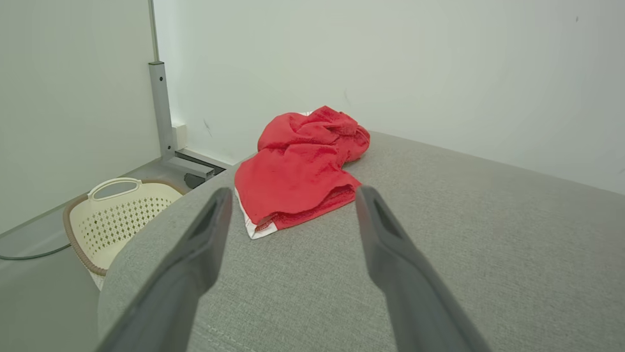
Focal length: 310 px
Is it the spot at pixel <401, 2> or the spot at pixel <170, 3> that's farther from the camera?
(A) the spot at pixel <170, 3>
(B) the spot at pixel <401, 2>
(A)
Measure the straight-line distance from the spot at pixel <364, 0> to the spot at pixel <508, 49>.
(A) 39mm
(B) 77mm
(C) 301mm
(D) 152mm
(C)
Which object, the spot at pixel <214, 151> or the spot at pixel <364, 0>, has more distance to the camera?
(A) the spot at pixel <364, 0>
(B) the spot at pixel <214, 151>
(B)
Quick one: depth of the spot at pixel <508, 49>?
(A) 607mm
(B) 361mm
(A)
Estimate depth: the spot at pixel <87, 23>.
(A) 2074mm
(B) 663mm
(C) 1173mm
(B)
Distance of the spot at pixel <376, 128> from the lens?
(A) 398mm
(B) 762mm
(B)
Roughly how far is the spot at pixel <401, 2> from the spot at pixel <87, 23> in the actual scene?
(A) 692mm
(B) 2739mm
(C) 348mm
(D) 1377mm
(A)
